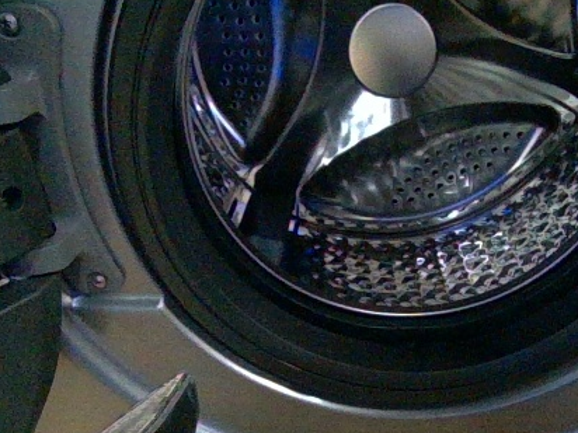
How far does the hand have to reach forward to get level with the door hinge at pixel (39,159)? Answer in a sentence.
The gripper's remaining advance to be level with the door hinge at pixel (39,159) is 22.2 centimeters.
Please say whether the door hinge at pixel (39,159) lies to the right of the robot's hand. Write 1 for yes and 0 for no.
0
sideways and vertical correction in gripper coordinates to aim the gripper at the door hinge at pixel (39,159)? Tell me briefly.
Move 18.9 centimeters to the left and 2.2 centimeters down.
